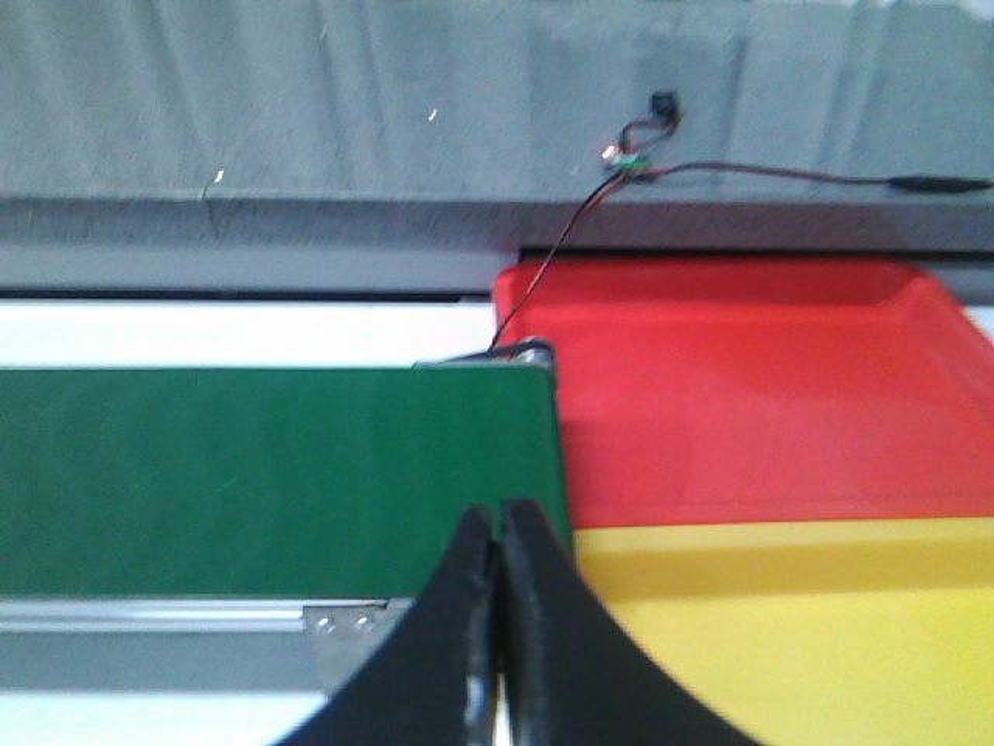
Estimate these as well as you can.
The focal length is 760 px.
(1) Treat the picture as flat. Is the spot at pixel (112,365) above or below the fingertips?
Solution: above
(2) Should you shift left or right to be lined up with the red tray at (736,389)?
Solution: right
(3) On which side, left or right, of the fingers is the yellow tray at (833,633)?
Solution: right
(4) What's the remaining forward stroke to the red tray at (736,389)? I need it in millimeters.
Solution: roughly 380 mm
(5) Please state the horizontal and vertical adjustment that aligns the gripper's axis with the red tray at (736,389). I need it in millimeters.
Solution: 159 mm to the right, then 132 mm down
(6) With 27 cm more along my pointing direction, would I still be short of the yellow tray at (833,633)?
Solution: no
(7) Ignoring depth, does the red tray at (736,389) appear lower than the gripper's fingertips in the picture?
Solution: no
